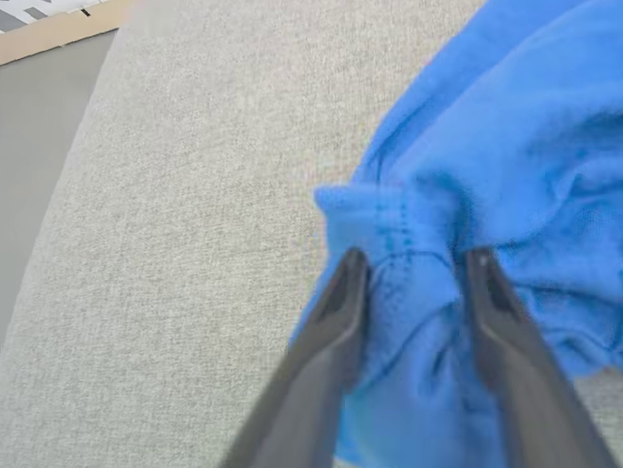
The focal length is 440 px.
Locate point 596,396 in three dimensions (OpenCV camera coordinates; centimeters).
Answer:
(8.1, 4.7, 11.1)

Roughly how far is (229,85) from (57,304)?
5.42 inches

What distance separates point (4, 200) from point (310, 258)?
3.443ft

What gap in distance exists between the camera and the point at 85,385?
207 millimetres

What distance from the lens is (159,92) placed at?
267 millimetres

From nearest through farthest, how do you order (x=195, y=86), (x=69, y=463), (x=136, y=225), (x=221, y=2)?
(x=69, y=463) → (x=136, y=225) → (x=195, y=86) → (x=221, y=2)

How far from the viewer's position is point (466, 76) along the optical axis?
0.465 feet

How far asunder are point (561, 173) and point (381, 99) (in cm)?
8.9

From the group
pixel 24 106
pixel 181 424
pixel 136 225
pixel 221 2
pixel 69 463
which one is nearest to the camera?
pixel 181 424

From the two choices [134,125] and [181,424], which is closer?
[181,424]

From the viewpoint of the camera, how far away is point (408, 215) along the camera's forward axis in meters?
0.105

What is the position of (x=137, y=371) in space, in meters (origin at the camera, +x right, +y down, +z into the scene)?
(-0.070, 0.056, 0.195)

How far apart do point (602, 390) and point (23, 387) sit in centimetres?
24.9

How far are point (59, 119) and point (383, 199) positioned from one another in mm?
1127

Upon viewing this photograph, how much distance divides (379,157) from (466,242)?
1.97 inches

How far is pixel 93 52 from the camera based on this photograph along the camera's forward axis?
43.33 inches

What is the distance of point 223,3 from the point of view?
274mm

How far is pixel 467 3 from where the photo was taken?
0.178 meters

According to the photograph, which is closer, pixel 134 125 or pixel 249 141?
pixel 249 141

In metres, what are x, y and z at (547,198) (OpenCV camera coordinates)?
(0.066, -0.010, 0.113)

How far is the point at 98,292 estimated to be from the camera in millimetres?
225

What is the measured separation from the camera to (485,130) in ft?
0.358

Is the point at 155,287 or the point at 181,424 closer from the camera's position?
the point at 181,424
